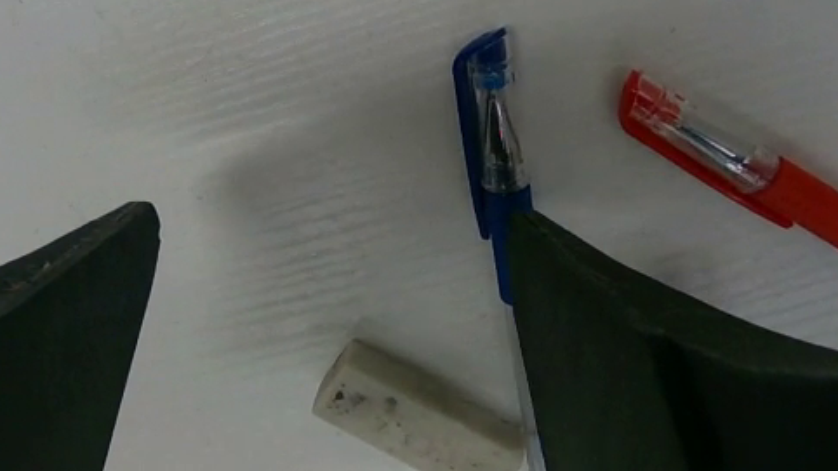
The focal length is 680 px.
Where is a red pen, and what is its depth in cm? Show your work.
Position in the image: (767, 183)
Opposite edges: (752, 209), (783, 159)
Span in pixels = √((783 - 752)² + (209 - 159)²) = 59 px
Physical span ≈ 1.3 cm
Distance from the camera = focal length × physical span / span in pixels = 680 × 1.3 / 59 = 15.0 cm
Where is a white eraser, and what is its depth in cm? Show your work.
Position in the image: (378, 398)
Opposite edges: (401, 461), (443, 383)
Span in pixels = √((443 - 401)² + (461 - 383)²) = 89 px
Physical span ≈ 2.4 cm
Distance from the camera = focal length × physical span / span in pixels = 680 × 2.4 / 89 = 18.3 cm
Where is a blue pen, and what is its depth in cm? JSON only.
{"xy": [482, 65], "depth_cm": 14.4}
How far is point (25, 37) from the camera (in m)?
0.162
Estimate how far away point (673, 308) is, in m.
0.089
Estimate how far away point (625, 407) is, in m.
0.083
